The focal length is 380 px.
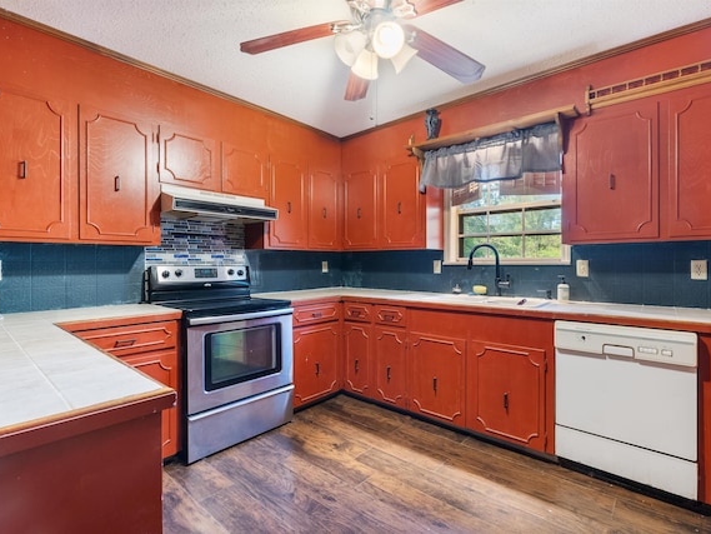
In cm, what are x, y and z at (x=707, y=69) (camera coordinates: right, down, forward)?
(186, -104, 191)

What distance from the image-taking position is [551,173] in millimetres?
2580

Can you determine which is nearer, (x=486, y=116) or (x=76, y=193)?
(x=76, y=193)

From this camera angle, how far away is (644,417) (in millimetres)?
1809

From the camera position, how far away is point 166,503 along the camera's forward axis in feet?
6.14

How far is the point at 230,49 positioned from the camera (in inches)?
90.6

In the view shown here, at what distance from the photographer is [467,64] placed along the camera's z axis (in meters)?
1.84

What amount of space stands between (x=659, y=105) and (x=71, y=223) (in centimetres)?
331

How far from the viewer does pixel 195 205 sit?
247 centimetres

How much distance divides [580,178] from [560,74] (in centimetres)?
74

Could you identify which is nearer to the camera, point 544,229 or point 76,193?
point 76,193

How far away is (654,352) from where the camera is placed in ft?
5.80

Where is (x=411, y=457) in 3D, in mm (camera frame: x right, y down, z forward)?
(339, 1129, 2246)

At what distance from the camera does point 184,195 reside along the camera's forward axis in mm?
2545

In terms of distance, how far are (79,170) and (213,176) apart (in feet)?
2.59

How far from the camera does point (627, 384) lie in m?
1.85

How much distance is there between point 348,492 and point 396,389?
1.02m

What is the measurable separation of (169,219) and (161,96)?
81 centimetres

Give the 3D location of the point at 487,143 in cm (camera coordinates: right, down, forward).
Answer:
(97, -90, 273)

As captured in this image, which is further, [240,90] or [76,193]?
[240,90]

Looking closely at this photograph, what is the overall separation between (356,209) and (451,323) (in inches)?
61.7
